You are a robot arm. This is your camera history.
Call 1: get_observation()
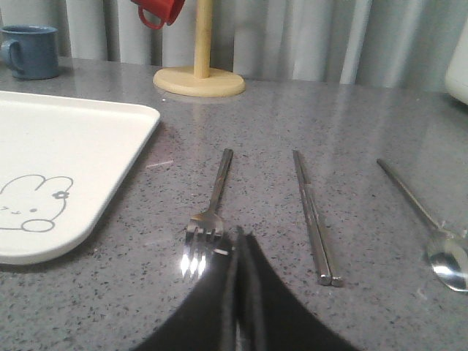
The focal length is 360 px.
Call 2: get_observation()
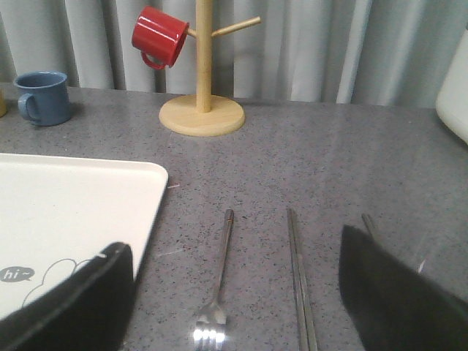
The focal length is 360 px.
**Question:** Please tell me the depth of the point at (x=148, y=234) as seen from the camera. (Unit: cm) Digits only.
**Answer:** 36.7

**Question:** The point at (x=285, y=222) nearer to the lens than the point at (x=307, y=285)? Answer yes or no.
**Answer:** No

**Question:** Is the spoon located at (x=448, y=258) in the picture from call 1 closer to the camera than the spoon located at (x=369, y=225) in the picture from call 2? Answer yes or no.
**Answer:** Yes

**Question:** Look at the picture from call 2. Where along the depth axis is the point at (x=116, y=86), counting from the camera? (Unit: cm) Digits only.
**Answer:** 74.3

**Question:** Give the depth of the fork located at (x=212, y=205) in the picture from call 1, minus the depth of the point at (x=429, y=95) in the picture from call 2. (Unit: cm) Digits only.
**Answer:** -44.7

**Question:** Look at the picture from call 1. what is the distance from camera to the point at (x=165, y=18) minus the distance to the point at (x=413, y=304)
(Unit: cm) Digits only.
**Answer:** 32.8

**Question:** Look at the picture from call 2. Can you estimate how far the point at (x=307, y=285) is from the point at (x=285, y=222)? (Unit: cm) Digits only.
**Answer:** 8.7

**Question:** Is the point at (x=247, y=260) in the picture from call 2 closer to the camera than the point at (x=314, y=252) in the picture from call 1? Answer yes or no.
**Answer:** No

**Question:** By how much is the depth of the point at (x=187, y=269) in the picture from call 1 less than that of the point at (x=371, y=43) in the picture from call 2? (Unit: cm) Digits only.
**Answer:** 47.3

